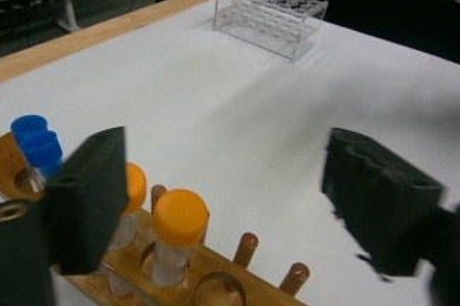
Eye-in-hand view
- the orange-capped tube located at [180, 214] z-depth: 116 millimetres.
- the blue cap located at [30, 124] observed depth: 154 millimetres.
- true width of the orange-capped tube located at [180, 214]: 17 millimetres.
